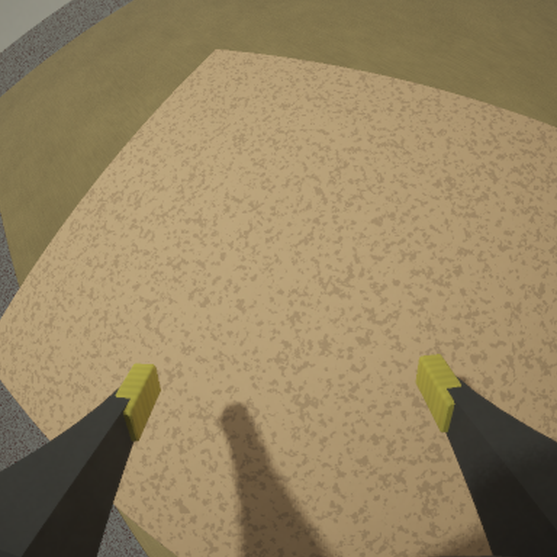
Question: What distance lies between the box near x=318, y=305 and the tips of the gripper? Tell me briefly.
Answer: Something like 42mm.

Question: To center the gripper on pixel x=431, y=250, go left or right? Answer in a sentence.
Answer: The answer is right.

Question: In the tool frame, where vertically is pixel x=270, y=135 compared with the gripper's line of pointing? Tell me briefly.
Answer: 62mm up in the wrist view.

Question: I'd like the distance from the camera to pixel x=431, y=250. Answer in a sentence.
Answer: I'd estimate 138mm.

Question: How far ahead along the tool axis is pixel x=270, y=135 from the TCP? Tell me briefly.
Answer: Roughly 105mm ahead of the tips.

